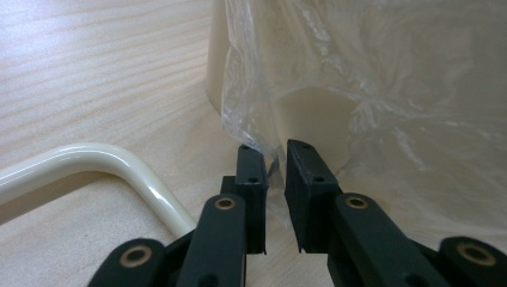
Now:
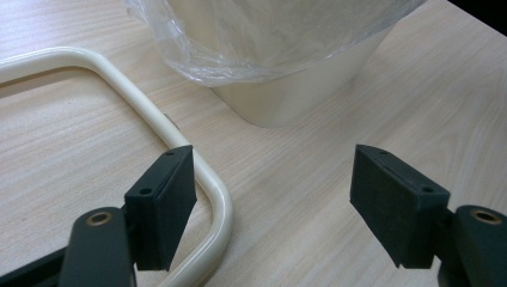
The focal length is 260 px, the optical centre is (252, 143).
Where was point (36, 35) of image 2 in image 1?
[40, 108]
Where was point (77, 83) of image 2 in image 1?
[97, 194]
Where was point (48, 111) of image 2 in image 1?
[54, 257]
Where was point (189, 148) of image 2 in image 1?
on the gripper
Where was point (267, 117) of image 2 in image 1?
hidden
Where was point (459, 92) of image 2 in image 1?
out of view
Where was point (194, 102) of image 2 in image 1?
hidden
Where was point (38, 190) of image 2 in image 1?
out of view
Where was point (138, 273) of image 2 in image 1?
out of view
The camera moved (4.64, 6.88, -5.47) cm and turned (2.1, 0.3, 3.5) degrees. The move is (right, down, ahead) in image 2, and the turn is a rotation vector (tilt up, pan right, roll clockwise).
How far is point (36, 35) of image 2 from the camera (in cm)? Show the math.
Match in image 1: (40, 108)
Lens distortion: small
With the camera's turn undone = (40, 108) rotated by (-2.1, -0.3, -3.5) degrees = (37, 131)
Parallax in y = 131 - 35 = 96 px
Pixels from centre = 131 - 143 = -12 px
Depth = (focal length * move down - pixels from centre * move ahead) / parallax = (260 * 6.88 - (-12) * (-5.47)) / 96 = (1788.8 - 65.64) / 96 = 1723.16 / 96 = 17.9 cm
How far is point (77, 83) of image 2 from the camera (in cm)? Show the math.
Match in image 1: (97, 194)
Lens distortion: small
With the camera's turn undone = (97, 194) rotated by (-2.1, -0.3, -3.5) degrees = (98, 214)
Parallax in y = 214 - 83 = 131 px
Pixels from centre = 214 - 143 = 71 px
Depth = (focal length * move down - pixels from centre * move ahead) / parallax = (260 * 6.88 - 71 * (-5.47)) / 131 = (1788.8 - (-388.37)) / 131 = 2177.17 / 131 = 16.6 cm
